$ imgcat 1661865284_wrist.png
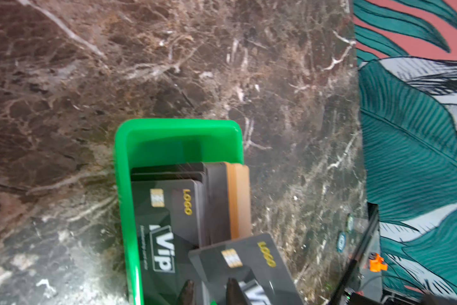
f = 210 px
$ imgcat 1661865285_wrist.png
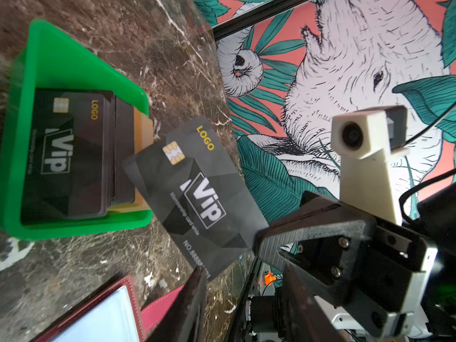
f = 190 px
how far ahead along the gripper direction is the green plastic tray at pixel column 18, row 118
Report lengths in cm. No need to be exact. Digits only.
4
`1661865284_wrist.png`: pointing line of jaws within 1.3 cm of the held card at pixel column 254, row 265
no
